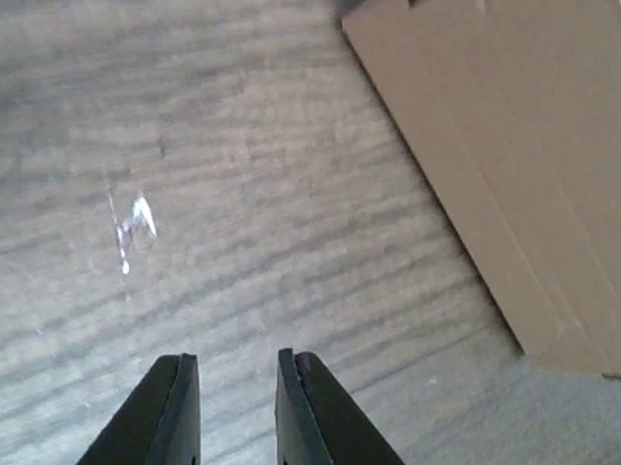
The box at column 545, row 64 — how far ahead of the fingertips along the approach axis?
10.7 cm

teleop check: sideways distance from claw to the box at column 545, row 64?
9.3 cm to the right

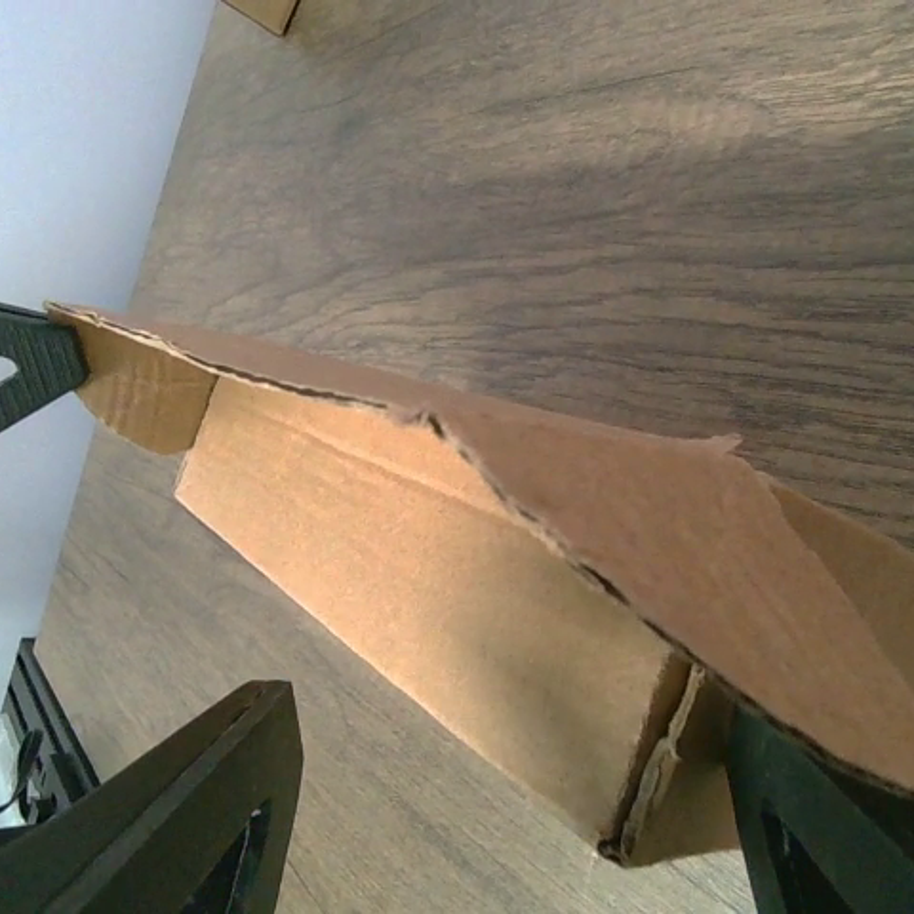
The box at column 499, row 608 — how far ahead of the fingertips along the approach axis?
1.9 cm

teleop check: sideways distance from claw to the box at column 499, row 608?
0.2 cm to the left

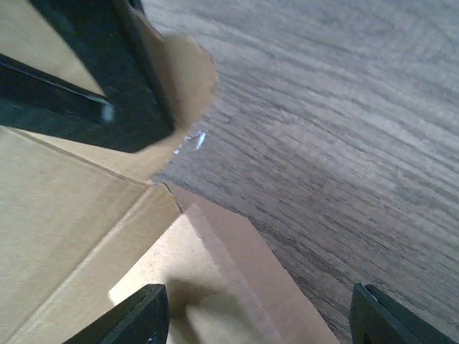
The box at column 91, row 230 — how far ahead of the fingertips along the approach axis?
1.7 cm

teleop check: sideways distance from claw to the box at column 91, row 230?
5.7 cm to the left

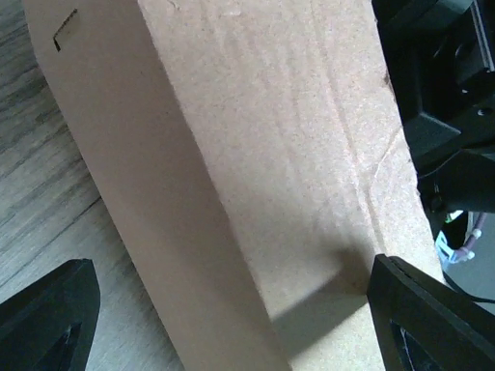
teleop check: sideways distance from claw to the box at column 205, row 38?
0.6 cm to the left

